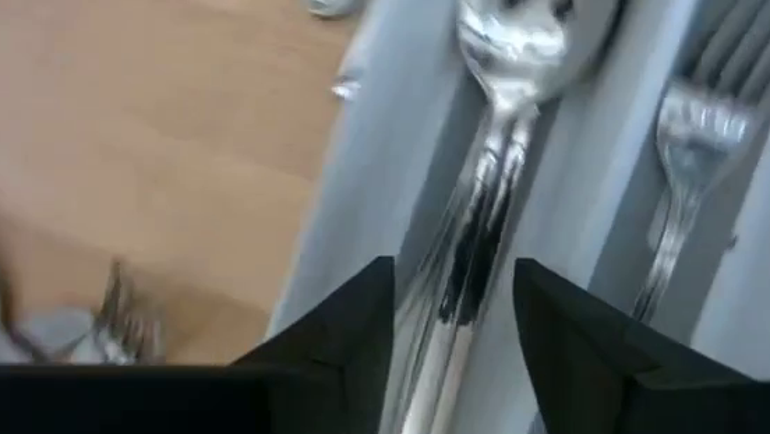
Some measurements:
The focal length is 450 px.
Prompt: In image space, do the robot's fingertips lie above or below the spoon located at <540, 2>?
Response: Below

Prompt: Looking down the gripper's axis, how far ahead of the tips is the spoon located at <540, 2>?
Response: 3.0 centimeters

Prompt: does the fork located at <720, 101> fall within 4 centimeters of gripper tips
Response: Nope

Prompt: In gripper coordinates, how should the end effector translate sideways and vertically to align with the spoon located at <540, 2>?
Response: 2.2 centimeters to the right, 6.2 centimeters up

